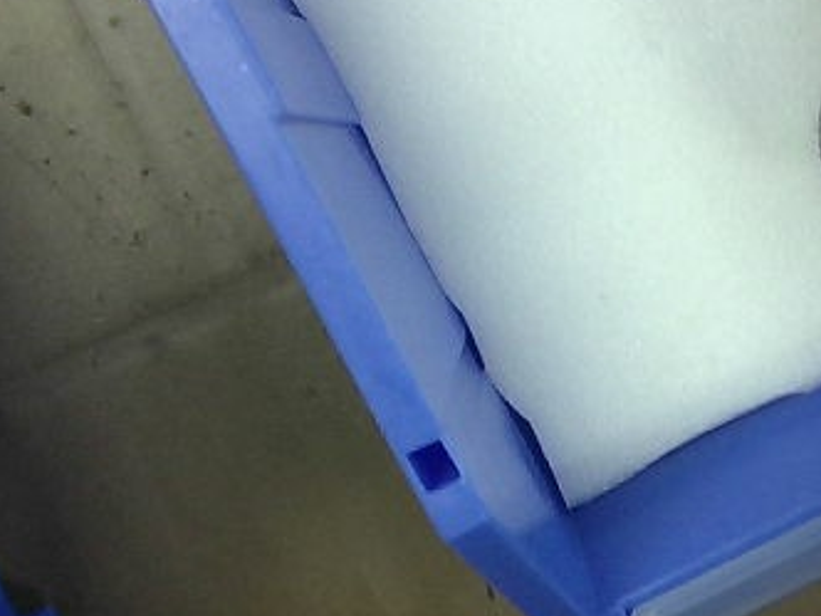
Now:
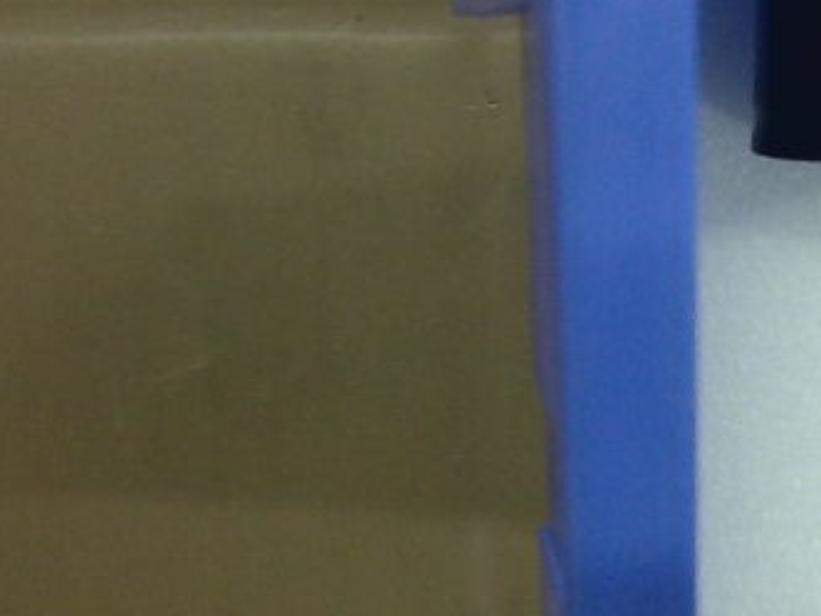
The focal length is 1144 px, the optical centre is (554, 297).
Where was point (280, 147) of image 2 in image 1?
out of view
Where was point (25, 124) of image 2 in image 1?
out of view
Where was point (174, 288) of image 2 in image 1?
out of view
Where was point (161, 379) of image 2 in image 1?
out of view
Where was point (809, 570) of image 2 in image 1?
out of view
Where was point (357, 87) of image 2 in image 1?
out of view
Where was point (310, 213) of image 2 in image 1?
out of view
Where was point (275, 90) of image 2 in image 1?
out of view
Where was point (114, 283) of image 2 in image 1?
out of view
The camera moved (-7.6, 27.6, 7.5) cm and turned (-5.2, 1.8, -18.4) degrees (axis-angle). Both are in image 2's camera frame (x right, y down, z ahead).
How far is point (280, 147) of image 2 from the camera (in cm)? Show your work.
Same point in image 1: out of view, so can't triangulate
Depth ≈ 35.7 cm
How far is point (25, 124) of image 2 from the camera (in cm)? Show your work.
Same point in image 1: out of view, so can't triangulate
Depth ≈ 35.5 cm
